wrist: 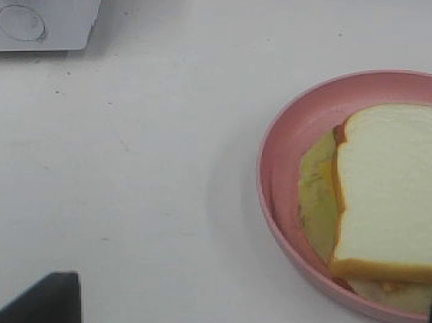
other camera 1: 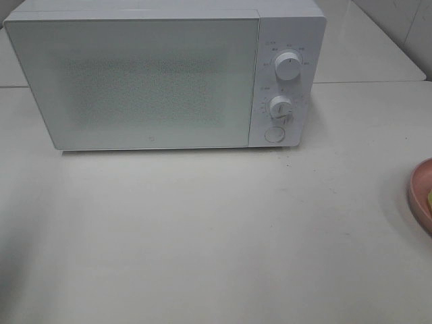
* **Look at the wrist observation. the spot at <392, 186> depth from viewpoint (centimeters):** 36.9
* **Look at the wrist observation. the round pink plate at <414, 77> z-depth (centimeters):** 46.1
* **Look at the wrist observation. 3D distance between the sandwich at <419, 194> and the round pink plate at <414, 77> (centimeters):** 13.1
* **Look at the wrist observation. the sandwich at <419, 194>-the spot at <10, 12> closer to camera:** sandwich at <419, 194>
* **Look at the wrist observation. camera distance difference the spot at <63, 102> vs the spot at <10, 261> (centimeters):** 9.5
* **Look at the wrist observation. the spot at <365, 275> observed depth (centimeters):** 35.1
